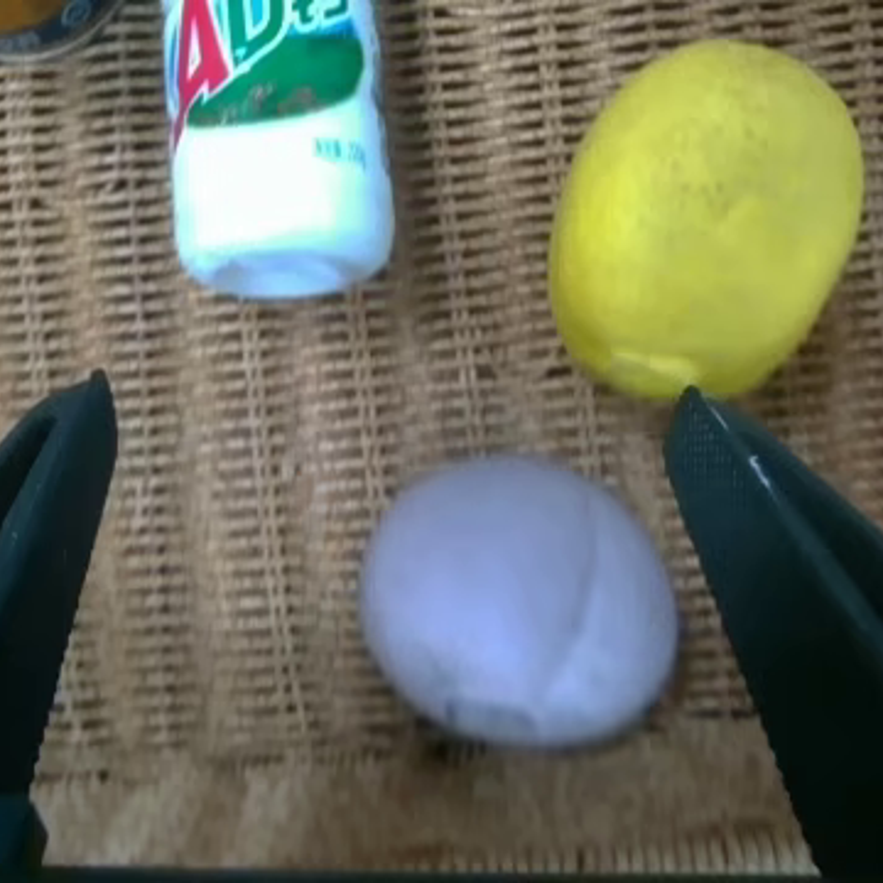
Operator: Along the viewing direction, how far away is the lemon? Reply in plain English.
Robot: Measured from the camera, the lemon is 157 mm away.
Operator: Not the length, the width: how wide is the lemon? Reply in plain English.
Robot: The lemon is approximately 59 mm in width.
